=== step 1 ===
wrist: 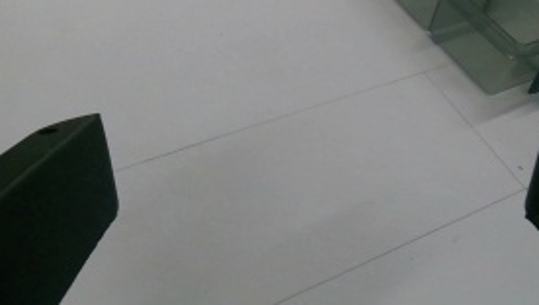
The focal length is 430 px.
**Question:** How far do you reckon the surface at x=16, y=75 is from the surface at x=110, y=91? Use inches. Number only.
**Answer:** 2.3

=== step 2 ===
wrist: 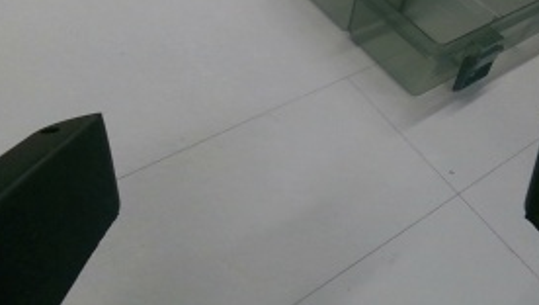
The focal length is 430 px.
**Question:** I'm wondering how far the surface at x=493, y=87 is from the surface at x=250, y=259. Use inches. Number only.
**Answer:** 7.2

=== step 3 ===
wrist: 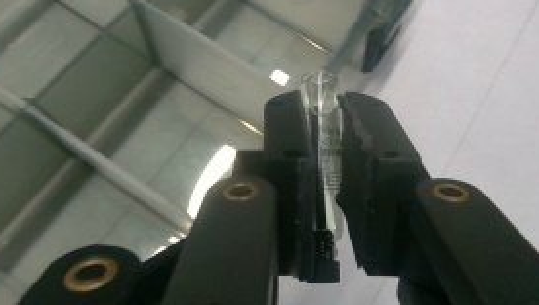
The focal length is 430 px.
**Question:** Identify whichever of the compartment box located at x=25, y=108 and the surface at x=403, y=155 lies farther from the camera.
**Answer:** compartment box located at x=25, y=108

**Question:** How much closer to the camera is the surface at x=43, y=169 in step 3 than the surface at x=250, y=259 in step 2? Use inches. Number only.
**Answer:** 1.4

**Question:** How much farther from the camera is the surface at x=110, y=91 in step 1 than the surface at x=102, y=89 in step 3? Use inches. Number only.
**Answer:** 3.9

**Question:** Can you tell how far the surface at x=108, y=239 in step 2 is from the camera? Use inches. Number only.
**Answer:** 7.4

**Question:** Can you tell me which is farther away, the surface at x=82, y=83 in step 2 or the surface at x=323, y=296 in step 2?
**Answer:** surface at x=82, y=83 in step 2

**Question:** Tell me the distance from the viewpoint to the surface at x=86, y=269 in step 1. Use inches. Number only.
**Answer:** 7.5

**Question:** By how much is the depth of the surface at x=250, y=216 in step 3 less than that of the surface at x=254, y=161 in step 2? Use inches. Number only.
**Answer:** 5.6

